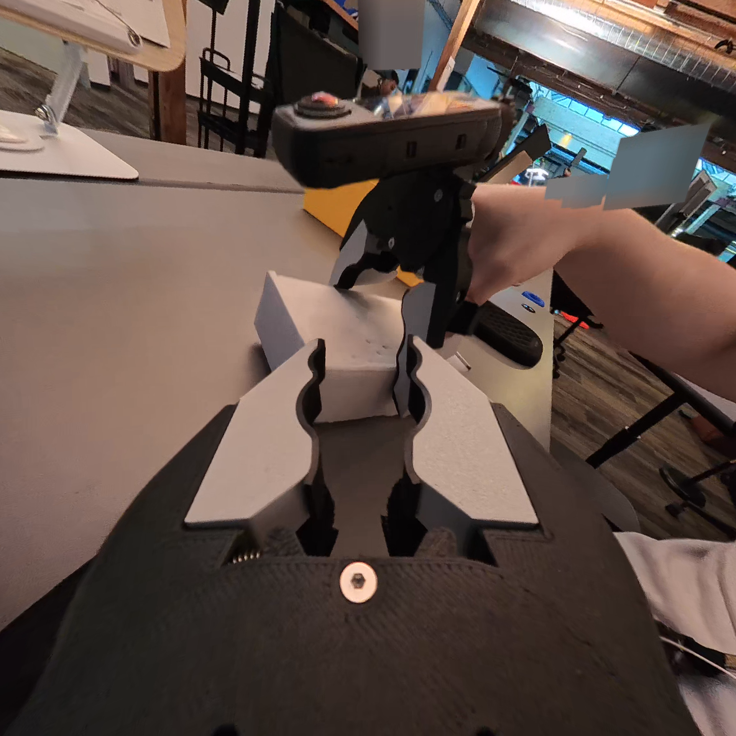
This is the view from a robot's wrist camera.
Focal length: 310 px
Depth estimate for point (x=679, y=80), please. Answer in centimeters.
408.7 centimeters

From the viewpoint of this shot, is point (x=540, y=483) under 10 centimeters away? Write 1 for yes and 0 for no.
1

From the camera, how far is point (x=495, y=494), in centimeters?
6.8 centimeters

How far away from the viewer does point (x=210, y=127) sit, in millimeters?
2051 millimeters

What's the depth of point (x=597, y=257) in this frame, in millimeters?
229 millimeters

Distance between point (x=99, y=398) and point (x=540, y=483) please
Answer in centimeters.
22.6 centimeters

